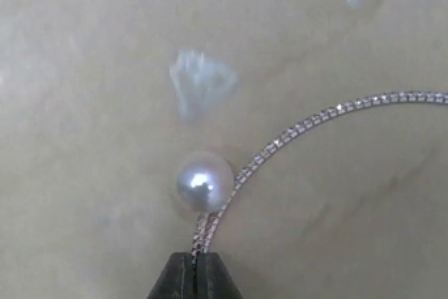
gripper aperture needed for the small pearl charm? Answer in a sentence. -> Side to side, the width of the small pearl charm is about 0.014 metres.
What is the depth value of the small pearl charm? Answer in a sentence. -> The estimated depth of the small pearl charm from the camera is 0.149 metres.
